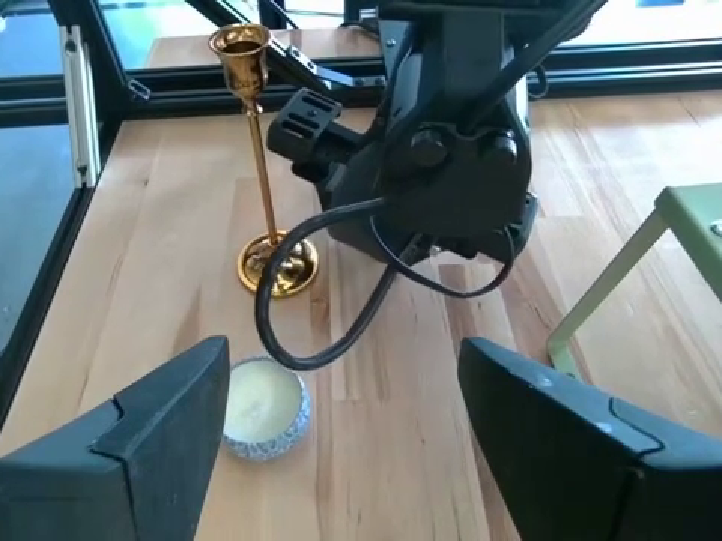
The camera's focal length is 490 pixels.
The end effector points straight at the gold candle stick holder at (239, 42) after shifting 0.047 m left and 0.079 m up.
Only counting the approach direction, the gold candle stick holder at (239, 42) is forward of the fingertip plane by 0.185 m.
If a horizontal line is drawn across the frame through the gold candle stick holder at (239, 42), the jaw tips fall below it.
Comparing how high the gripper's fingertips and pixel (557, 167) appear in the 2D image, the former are lower.
